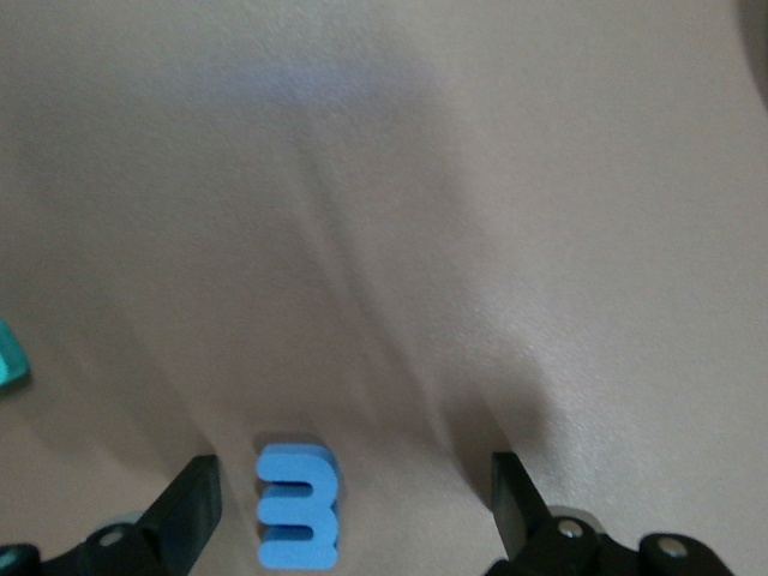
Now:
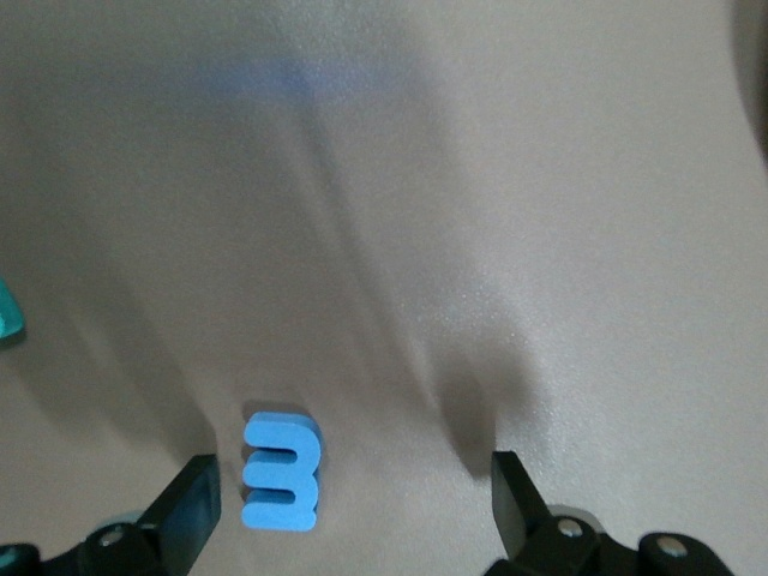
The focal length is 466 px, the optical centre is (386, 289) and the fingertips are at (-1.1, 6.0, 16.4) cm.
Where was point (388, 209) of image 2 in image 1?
[391, 224]
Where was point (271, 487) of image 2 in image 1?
[288, 524]
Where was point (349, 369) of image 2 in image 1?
[362, 393]
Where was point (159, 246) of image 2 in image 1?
[159, 278]
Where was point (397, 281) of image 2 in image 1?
[406, 298]
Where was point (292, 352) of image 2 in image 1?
[301, 379]
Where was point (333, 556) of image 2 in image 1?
out of view
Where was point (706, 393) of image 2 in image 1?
[746, 396]
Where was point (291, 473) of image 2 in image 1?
[307, 507]
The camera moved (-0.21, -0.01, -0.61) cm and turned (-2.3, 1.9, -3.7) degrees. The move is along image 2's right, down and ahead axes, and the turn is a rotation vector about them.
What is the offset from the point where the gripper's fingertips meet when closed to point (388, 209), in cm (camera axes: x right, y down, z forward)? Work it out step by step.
Match in image 1: (391, 224)
Lens distortion: small
Corrected for the turn = (391, 224) rotated by (2.3, -1.9, 3.7) degrees = (380, 205)
Disparity in x = 380 - 388 = -8 px, too small to triangulate
Depth by eye: about 14.4 cm
Right of the camera = (x - centre x) * depth / focal length = (388 - 386) * 14.4 / 466 = 0.1 cm
Down from the camera = (y - centre y) * depth / focal length = (209 - 289) * 14.4 / 466 = -2.5 cm
Offset = (right, down, depth) - fingertips = (0.1, -2.5, 14.4) - (-1.1, 6.0, 16.4) = (1.2, -8.5, -2.0) cm
Between the fingers? no
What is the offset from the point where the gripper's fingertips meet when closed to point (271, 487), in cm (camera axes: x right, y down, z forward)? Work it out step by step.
Match in image 1: (288, 524)
Lens distortion: small, but the point shifts too little to triangulate reliably
Depth by eye: about 14.7 cm
Right of the camera = (x - centre x) * depth / focal length = (271 - 386) * 14.7 / 466 = -3.6 cm
Down from the camera = (y - centre y) * depth / focal length = (487 - 289) * 14.7 / 466 = 6.2 cm
Offset = (right, down, depth) - fingertips = (-3.6, 6.2, 14.7) - (-1.1, 6.0, 16.4) = (-2.5, 0.2, -1.7) cm
Between the fingers? maybe
